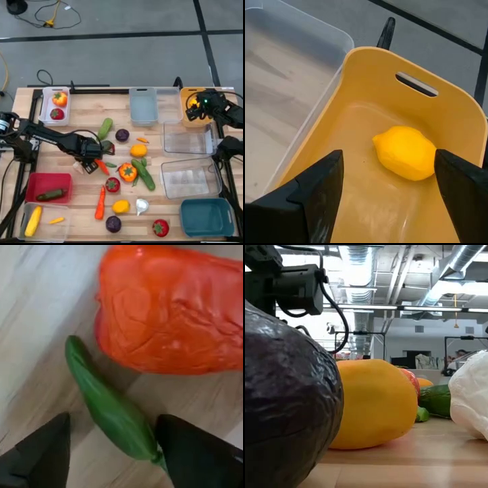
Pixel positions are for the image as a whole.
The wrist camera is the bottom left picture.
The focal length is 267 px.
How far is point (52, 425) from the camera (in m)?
0.093
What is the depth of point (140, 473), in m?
0.113
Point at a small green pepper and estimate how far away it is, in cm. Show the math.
Pixel: (109, 407)
Edge pixels: (96, 424), (127, 398)
Size in the image = √((127 − 96)² + (424 − 398)²) = 40 px
Actual size ≈ 1.5 cm
Depth = focal length × actual size / size in the image = 267 × 1.5 / 40 = 10.0 cm
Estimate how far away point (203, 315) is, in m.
0.067
